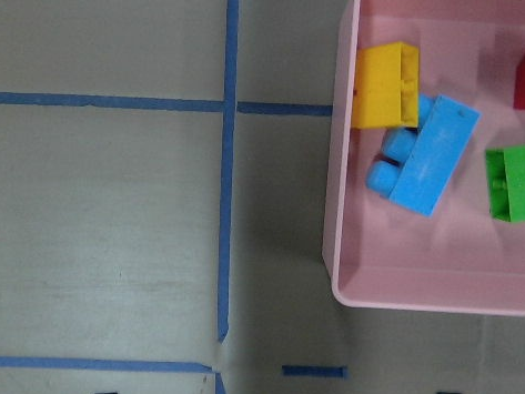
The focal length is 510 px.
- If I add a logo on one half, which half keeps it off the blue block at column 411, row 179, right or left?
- Left.
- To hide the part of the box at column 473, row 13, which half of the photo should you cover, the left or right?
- Right.
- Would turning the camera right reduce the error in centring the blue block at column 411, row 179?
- Yes.
